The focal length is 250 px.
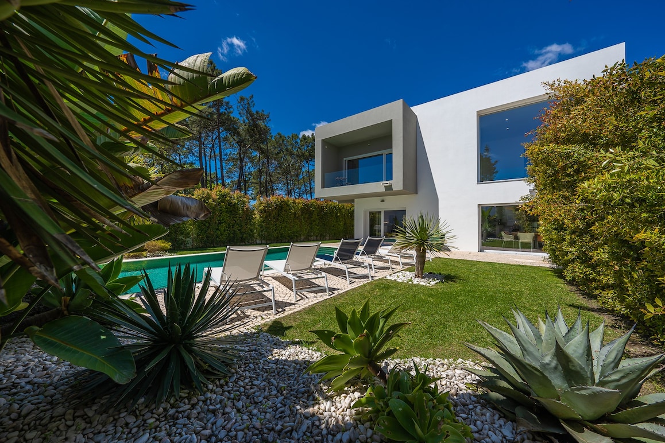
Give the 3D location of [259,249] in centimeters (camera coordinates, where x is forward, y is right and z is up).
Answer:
(515, -149, -58)

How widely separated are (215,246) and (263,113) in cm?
1825

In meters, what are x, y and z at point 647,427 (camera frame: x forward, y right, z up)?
(1.51, 1.91, -1.25)

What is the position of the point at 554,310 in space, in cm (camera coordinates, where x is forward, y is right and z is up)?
(467, 416, -167)

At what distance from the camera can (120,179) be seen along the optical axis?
1.22 meters

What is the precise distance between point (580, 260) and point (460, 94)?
36.6ft

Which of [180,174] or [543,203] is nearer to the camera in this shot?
[180,174]

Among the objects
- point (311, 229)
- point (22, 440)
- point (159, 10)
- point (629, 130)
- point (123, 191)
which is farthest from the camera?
point (311, 229)

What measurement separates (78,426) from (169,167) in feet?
78.1

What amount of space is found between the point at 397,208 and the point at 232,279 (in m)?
12.3

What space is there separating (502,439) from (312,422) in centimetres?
135

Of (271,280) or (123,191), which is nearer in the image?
(123,191)

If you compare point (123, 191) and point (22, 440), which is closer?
point (123, 191)

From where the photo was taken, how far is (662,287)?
2790mm

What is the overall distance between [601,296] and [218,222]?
16.4 m

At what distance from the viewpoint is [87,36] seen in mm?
946

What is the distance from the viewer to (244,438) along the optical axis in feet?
5.94

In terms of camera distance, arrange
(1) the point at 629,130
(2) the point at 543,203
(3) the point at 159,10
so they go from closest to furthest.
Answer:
(3) the point at 159,10
(1) the point at 629,130
(2) the point at 543,203

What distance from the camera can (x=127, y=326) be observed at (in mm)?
2157

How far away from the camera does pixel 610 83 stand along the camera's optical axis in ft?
14.3

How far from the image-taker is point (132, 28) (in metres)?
1.00

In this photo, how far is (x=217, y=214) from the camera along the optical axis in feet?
50.8

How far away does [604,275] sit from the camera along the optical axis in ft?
13.6
